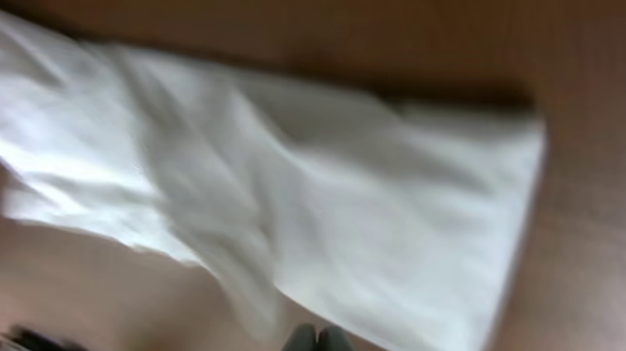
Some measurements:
Can you tell if the surface at 216,237 is closer to the camera than the surface at 583,229?
a) Yes
b) No
b
I'm wondering how far the surface at 114,287 is from the surface at 216,237.
a) 3.3 inches
b) 1.6 inches
c) 6.8 inches
d) 0.8 inches
c
What depth does the camera see the surface at 368,279 at?
a) 1.2 inches
b) 5.0 inches
c) 10.2 inches
d) 2.4 inches
c
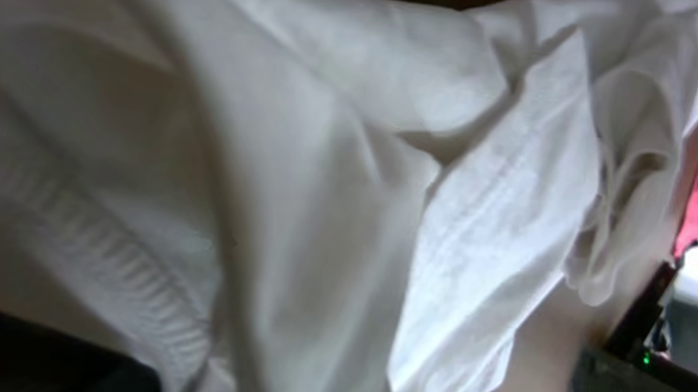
Can you tell if the surface at 77,237 is closer to the camera than the surface at 627,270?
a) No
b) Yes
b
I'm wondering how far the surface at 196,117 is from the surface at 627,270.
a) 5.6 inches
b) 18.6 inches
c) 10.2 inches
b
What depth does the camera see the surface at 196,117 at?
a) 1.8 inches
b) 0.9 inches
c) 3.5 inches
c
